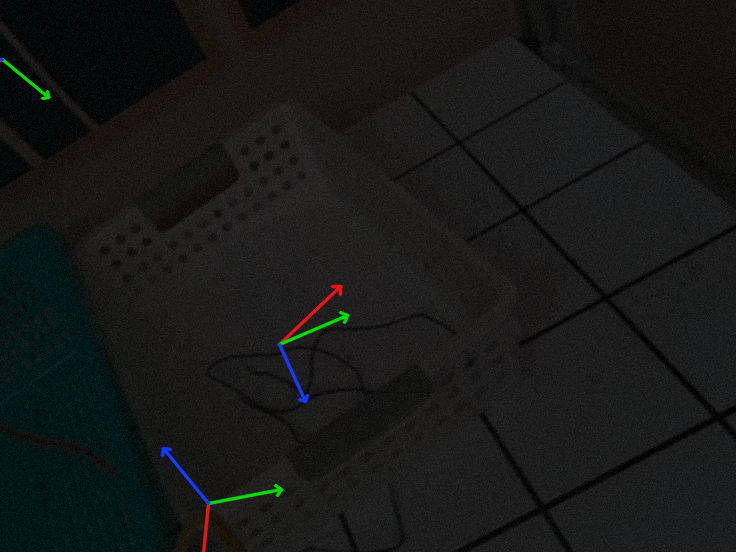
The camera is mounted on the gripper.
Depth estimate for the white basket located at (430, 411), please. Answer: 40.9 cm
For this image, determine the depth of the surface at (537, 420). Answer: 43.2 cm
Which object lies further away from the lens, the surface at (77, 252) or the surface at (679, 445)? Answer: the surface at (77, 252)
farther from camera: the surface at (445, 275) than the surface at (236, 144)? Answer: no
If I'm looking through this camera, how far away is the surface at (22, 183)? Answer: 61.4 cm
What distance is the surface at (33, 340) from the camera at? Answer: 59.1 cm
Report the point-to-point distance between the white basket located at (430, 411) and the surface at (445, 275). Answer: 10.3 cm
